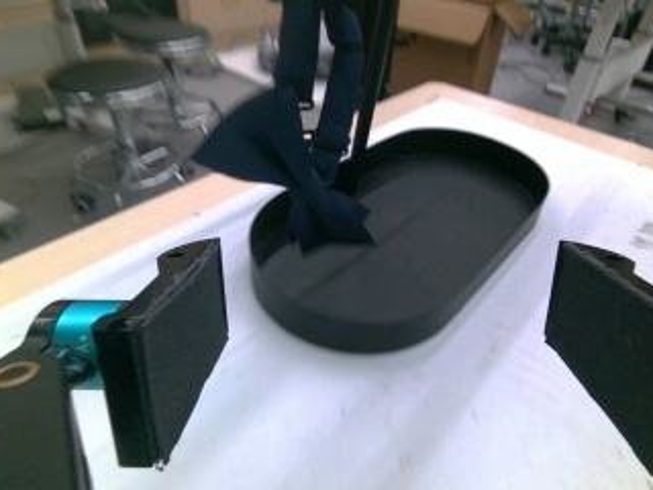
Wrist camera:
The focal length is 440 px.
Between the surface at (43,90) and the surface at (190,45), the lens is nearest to the surface at (190,45).
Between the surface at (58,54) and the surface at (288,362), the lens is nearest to the surface at (288,362).
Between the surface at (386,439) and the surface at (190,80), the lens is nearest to the surface at (386,439).
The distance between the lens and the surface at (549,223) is 0.38 meters.
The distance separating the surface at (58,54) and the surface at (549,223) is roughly 1.81 meters.
